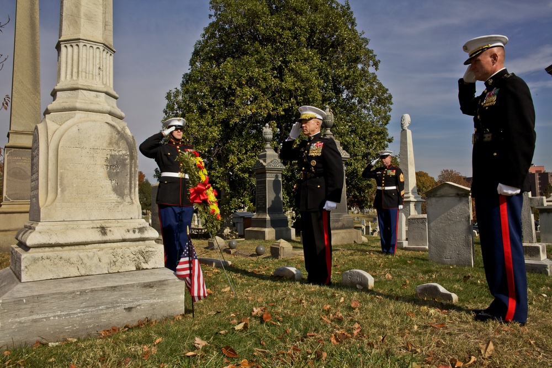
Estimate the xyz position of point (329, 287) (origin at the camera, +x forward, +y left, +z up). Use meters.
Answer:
(4.92, -0.69, -1.31)

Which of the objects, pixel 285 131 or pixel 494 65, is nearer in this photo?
pixel 494 65

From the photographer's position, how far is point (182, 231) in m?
5.69

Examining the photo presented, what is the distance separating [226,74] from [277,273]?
13.7 meters

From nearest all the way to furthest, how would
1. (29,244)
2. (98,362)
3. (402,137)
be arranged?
(98,362)
(29,244)
(402,137)

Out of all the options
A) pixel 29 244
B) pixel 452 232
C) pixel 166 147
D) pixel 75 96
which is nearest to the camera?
pixel 29 244

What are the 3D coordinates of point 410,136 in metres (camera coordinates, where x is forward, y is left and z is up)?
(12.65, -4.40, 1.57)

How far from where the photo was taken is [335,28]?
20016 mm

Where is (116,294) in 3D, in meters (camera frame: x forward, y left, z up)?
(3.47, 1.43, -0.99)

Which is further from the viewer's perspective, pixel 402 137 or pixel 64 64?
pixel 402 137

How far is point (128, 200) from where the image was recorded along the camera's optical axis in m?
4.14

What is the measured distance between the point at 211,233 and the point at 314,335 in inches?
73.1

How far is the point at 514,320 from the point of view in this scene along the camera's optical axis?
3.33 meters

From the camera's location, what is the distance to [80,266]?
3613 millimetres

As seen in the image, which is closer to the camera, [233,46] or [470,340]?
[470,340]

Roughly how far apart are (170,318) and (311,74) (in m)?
15.9

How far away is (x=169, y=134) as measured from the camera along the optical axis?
6000mm

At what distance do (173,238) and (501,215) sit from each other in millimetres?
4286

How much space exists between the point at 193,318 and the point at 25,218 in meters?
7.91

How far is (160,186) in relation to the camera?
582 centimetres

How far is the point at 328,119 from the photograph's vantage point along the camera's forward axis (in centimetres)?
1217

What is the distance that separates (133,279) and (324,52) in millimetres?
19060

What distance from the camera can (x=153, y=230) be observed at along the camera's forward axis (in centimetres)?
414
